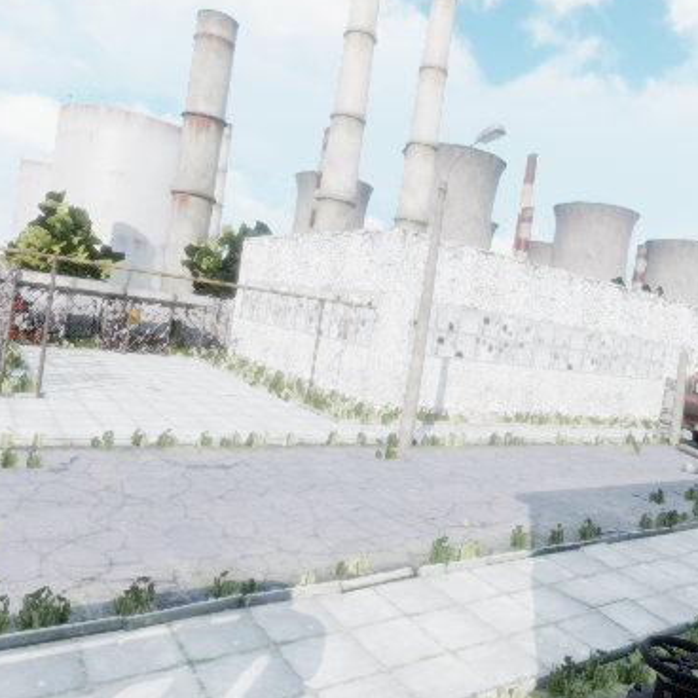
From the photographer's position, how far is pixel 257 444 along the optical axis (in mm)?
17636

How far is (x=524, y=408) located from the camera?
30370 mm

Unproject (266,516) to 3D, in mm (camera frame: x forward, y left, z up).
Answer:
(12200, 1505, -3253)

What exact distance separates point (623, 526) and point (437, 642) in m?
7.99

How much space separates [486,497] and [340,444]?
5.65 meters

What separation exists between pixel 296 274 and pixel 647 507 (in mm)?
22622

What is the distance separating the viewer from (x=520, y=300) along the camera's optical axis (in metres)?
29.3

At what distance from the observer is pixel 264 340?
121 ft

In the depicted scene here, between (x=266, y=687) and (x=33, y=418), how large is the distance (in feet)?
45.1

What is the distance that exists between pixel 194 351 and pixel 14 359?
1325cm

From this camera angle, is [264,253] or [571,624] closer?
[571,624]

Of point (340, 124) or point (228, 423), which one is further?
point (340, 124)

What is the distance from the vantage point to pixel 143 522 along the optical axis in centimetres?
1130

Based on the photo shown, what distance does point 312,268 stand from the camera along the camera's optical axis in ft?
106

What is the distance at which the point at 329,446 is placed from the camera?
1892cm

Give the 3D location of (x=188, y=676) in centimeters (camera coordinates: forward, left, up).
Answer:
(699, 168, -356)

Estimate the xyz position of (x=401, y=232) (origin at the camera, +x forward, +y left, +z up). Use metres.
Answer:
(25.45, -2.34, 4.93)

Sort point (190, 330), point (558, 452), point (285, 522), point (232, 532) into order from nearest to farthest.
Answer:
point (232, 532) < point (285, 522) < point (558, 452) < point (190, 330)

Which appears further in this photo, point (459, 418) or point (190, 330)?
point (190, 330)

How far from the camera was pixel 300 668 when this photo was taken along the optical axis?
286 inches

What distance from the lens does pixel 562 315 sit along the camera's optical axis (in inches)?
1219

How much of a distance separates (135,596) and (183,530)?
9.76 ft

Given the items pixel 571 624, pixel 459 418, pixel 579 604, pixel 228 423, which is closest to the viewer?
pixel 571 624
